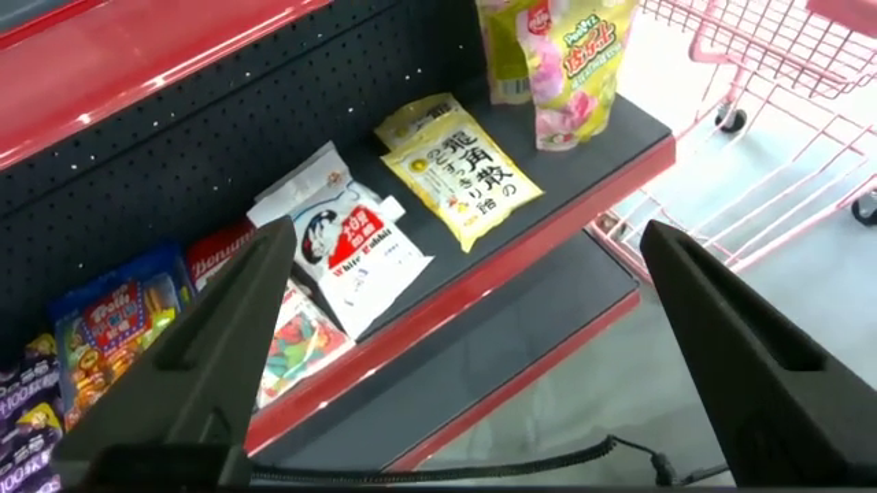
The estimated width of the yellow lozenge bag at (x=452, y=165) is 0.130 meters.
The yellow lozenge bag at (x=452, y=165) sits 0.613 meters from the camera.
